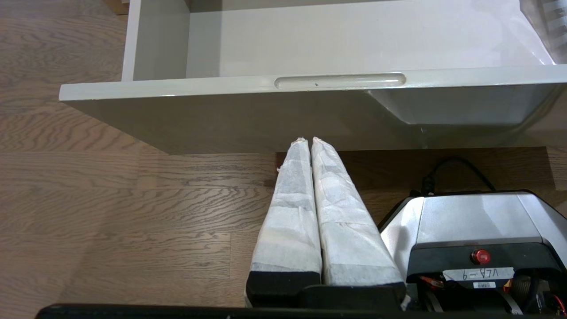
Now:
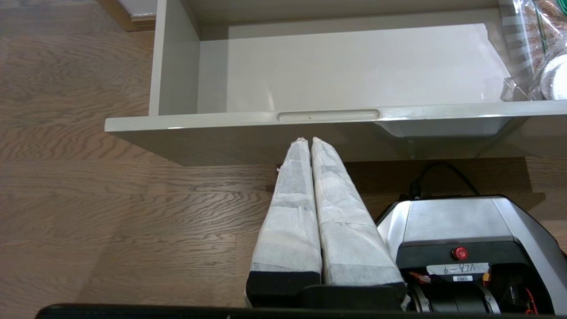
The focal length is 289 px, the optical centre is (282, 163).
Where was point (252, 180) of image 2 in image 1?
[249, 174]
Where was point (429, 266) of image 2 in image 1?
[445, 271]
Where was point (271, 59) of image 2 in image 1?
[270, 33]
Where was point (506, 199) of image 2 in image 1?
[532, 195]
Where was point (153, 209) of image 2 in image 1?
[142, 205]
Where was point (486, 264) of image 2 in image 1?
[511, 269]
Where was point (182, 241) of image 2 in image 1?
[172, 240]
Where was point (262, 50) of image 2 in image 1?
[259, 23]
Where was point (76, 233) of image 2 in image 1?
[59, 229]
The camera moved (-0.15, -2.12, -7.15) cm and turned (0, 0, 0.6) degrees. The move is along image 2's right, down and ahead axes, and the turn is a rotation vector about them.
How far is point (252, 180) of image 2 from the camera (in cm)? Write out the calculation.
In image 1: (249, 174)
Lens distortion: small
Without the rotation = (249, 174) rotated by (0, 0, -0.6) degrees = (249, 174)
Parallax in y = 174 - 180 = -6 px, too small to triangulate
Estimated depth ≈ 93.7 cm
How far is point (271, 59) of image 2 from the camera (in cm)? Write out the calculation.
In image 1: (270, 33)
Lens distortion: small
Without the rotation = (270, 33) rotated by (0, 0, -0.6) degrees = (269, 33)
Parallax in y = 33 - 59 = -26 px
Pixels from centre = 33 - 163 = -130 px
Depth = (focal length × move down - pixels from centre × move ahead) / parallax = (289 × (-2.12) - (-130) × (-7.15)) / (-26) = (-612.68 - 929.5) / (-26) = -1542.18 / (-26) = 59.3 cm
